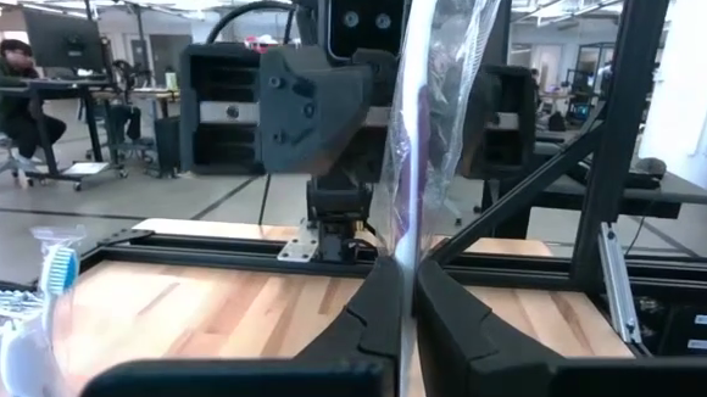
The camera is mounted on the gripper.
(1) Q: distance between pixel column 271, row 147 and pixel column 561, row 313, in centimetres? Answer in JSON.
Solution: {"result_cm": 46.5}
(2) Roughly how far is pixel column 196, row 56 from pixel column 239, row 211 in the actual scene, in centimetres? Answer in JSON.
Solution: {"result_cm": 314.4}
(3) Which is nearer in depth, pixel column 561, row 313 or pixel column 239, row 211? Answer in JSON.
Solution: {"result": "pixel column 561, row 313"}
(4) Estimate the camera's range to pixel column 196, row 56. I need it in centimetres. Answer in JSON.
Solution: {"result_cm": 18.6}
(5) What's the camera depth reading for pixel column 603, row 146, in centimetres? Answer in JSON.
Solution: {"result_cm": 47.8}
